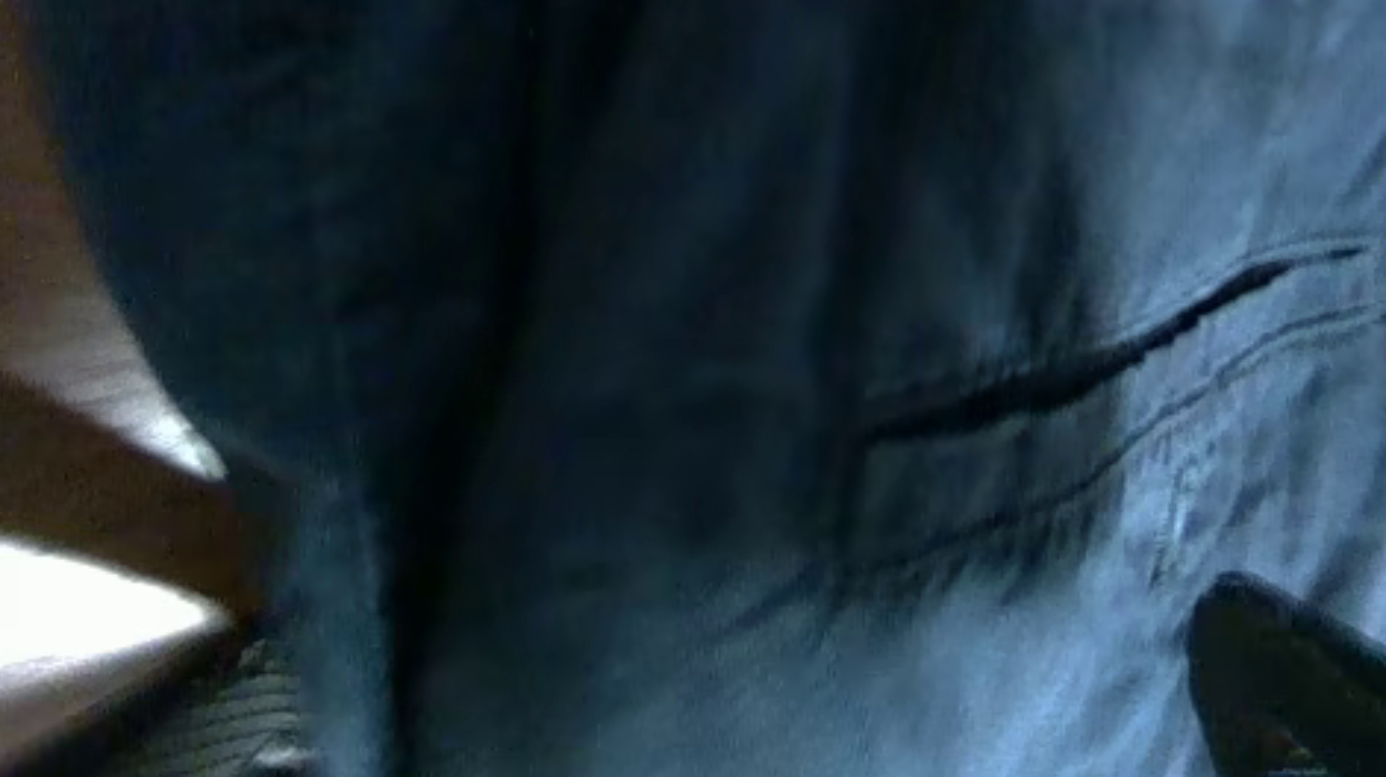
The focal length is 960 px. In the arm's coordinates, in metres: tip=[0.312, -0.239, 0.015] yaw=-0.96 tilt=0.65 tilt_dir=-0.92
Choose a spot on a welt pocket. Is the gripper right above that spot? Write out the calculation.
Welt pocket: at (990, 451)
Where the gripper would land: (656, 518)
Gap right in the picture ~ 0.058 m
Gap up in the picture ~ -0.014 m, ignoring height (the point only appears above the landing spot because of the viewpoint)
Picture right, in the arm's axes = (cos(yaw), sin(yaw)) = (cos(-0.96), sin(-0.96)) = (0.574, -0.819)
Picture up, in the arm's axes = (-sin(yaw), cos(yaw)) = (0.819, 0.574)
Move = gap right * picture right + gap up * picture up = 0.058 * (0.574, -0.819) + (-0.014) * (0.819, 0.574) = (0.022, -0.056) m
Target = tip + move = (0.312, -0.239) + (0.022, -0.056) = (0.334, -0.295) m
Length of the move = sqrt(0.022**2 + (-0.056)**2) = 0.060 m
Lined up (within 0.02 m)? 0.060 >= 0.02, so no
